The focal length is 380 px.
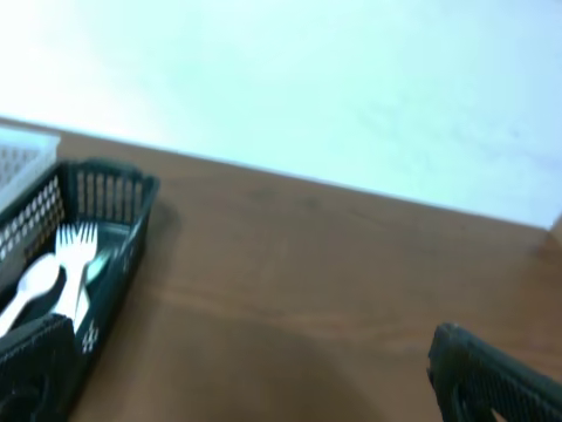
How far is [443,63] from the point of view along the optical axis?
0.589m

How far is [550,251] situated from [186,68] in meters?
0.673

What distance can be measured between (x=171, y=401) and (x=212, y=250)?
0.673ft

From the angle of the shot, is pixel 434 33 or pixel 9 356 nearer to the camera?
pixel 9 356

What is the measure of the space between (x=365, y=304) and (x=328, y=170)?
29.2 centimetres

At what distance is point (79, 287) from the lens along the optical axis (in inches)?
15.04

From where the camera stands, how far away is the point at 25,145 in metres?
0.453

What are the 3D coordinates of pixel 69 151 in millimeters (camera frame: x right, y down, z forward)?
(-360, -101, 617)

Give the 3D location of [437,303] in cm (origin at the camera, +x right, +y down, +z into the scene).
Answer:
(19.8, 11.7, 50.2)

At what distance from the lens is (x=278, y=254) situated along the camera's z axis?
1.683 ft

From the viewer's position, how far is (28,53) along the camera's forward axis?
23.28 inches

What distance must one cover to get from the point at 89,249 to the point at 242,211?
0.751ft

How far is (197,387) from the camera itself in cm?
34.0

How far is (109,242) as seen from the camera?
0.449m

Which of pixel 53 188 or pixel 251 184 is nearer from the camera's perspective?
pixel 53 188

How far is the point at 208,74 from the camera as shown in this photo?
23.80 inches

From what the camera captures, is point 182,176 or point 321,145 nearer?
point 182,176
